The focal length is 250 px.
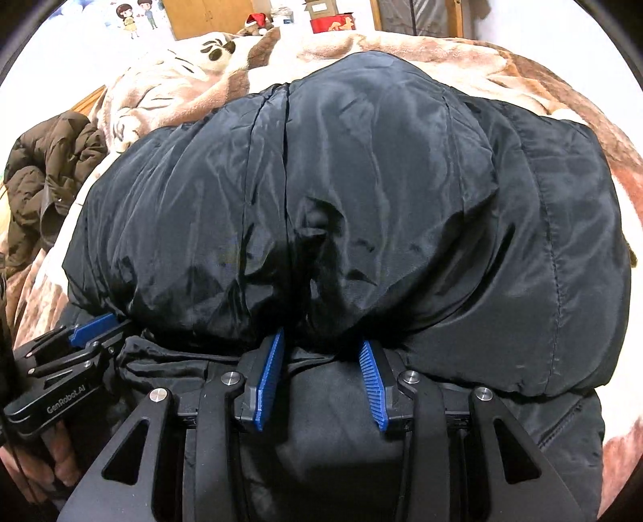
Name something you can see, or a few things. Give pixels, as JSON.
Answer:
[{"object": "dark brown coat", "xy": [44, 172]}]

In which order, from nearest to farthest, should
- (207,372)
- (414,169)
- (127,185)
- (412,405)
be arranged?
(412,405)
(414,169)
(207,372)
(127,185)

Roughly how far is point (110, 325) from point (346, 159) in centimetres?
18.5

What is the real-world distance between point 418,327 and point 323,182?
0.238 ft

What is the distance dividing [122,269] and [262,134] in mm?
118

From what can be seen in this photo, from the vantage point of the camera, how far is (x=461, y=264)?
0.086m

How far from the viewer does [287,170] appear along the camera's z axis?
0.104m

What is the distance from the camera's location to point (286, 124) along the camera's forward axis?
0.112 meters

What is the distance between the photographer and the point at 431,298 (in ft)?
0.294

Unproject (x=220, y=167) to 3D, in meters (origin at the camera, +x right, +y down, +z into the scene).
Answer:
(-0.050, -0.052, 0.111)

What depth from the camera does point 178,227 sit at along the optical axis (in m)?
0.109

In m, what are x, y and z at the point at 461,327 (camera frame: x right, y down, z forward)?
(0.060, 0.025, 0.091)

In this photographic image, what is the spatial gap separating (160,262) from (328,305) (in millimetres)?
90

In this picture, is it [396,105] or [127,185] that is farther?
[127,185]

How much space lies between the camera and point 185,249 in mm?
107

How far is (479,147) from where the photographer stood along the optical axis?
0.082 m

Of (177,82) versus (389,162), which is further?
(177,82)

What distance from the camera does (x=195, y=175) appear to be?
11.2cm
